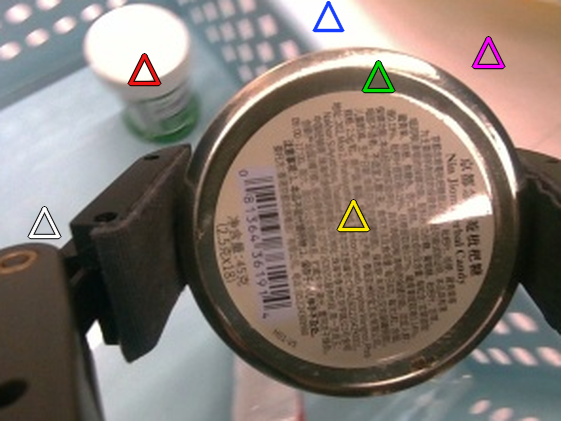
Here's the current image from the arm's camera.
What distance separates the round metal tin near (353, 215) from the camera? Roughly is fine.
3 inches

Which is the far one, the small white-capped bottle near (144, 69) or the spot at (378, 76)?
The small white-capped bottle near (144, 69)

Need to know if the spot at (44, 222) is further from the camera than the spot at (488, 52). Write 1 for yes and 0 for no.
0

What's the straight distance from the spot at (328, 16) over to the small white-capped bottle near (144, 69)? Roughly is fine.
5 inches

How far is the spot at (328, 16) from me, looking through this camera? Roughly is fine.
10 inches

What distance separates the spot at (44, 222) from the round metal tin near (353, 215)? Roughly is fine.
7 inches

